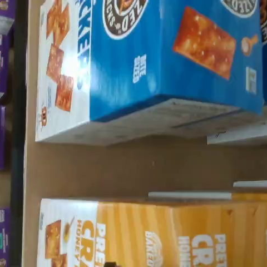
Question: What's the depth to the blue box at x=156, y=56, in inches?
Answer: About 6.2in from the camera.

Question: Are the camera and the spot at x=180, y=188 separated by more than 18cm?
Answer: Yep

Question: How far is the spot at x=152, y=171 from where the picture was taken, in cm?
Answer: I'd estimate 39.4cm.

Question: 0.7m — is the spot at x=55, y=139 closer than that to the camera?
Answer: Yep

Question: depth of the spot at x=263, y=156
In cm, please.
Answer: Roughly 49.8cm.

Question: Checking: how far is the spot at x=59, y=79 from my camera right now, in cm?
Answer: 27.7cm or so.

